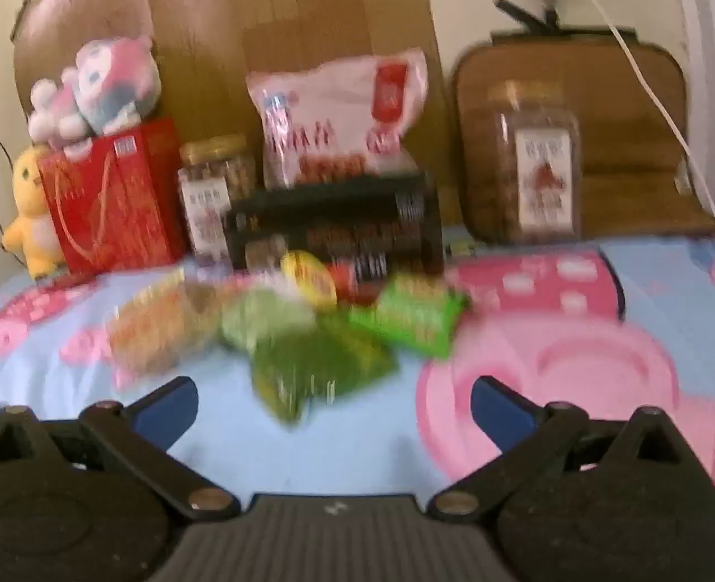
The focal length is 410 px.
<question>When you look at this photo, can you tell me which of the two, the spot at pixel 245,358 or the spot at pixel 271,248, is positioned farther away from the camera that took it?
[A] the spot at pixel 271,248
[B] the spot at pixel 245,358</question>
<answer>[A] the spot at pixel 271,248</answer>
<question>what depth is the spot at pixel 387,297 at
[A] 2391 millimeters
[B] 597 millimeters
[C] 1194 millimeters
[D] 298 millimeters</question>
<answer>[D] 298 millimeters</answer>
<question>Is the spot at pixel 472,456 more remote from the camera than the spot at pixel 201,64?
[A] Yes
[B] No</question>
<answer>[B] No</answer>
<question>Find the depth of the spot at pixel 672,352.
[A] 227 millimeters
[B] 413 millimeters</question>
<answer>[A] 227 millimeters</answer>
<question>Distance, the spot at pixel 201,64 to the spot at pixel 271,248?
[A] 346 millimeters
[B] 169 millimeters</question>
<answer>[A] 346 millimeters</answer>
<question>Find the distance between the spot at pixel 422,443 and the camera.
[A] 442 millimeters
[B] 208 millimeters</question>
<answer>[B] 208 millimeters</answer>
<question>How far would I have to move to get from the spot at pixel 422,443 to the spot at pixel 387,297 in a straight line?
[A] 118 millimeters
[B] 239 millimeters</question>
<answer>[A] 118 millimeters</answer>
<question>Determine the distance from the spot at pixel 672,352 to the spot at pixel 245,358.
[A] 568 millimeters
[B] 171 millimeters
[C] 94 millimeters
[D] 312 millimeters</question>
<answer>[D] 312 millimeters</answer>
